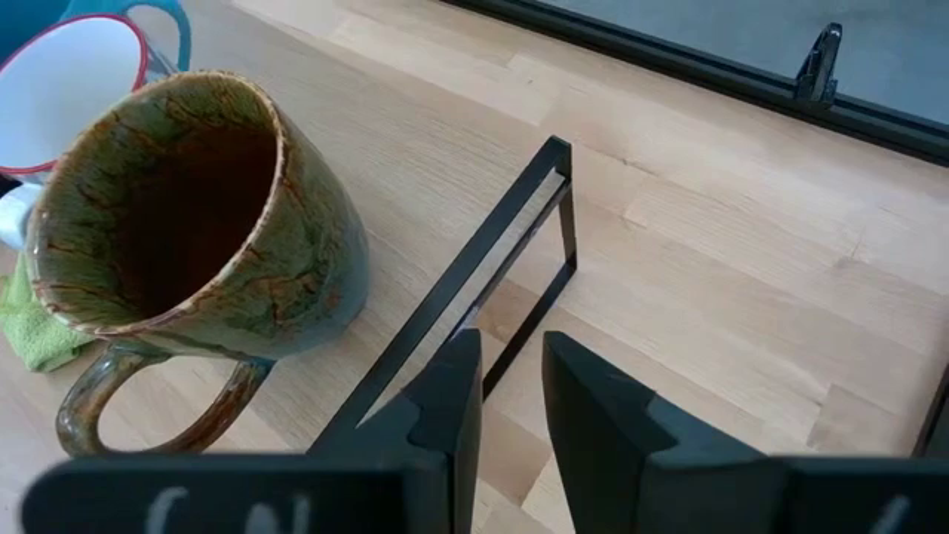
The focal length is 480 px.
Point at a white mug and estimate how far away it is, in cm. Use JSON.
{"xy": [86, 61], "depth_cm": 21.8}
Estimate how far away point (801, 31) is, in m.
0.427
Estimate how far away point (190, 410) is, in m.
0.416
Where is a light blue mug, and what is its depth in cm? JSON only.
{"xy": [27, 22], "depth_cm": 28.3}
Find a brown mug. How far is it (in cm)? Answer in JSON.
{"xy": [199, 257], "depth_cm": 22.7}
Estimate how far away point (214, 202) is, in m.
0.225
